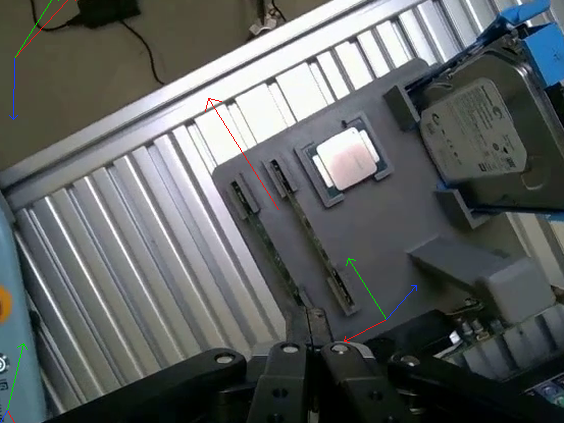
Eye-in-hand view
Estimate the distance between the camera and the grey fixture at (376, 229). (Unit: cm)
Maybe 34.6 centimeters.
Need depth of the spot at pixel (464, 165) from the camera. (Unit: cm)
29.3 centimeters or so.
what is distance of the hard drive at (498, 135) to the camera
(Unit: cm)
Somewhere near 23.9 centimeters.
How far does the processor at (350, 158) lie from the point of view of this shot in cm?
That's 32.9 centimeters.
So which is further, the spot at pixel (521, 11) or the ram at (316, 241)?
The ram at (316, 241) sits farther back.
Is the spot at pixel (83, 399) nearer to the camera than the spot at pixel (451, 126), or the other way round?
the spot at pixel (451, 126)
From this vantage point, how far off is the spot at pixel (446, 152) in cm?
The spot at pixel (446, 152) sits about 30.9 centimeters away.
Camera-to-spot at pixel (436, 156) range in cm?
Its depth is about 33.0 centimeters.
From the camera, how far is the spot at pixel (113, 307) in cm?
About 35.4 centimeters.
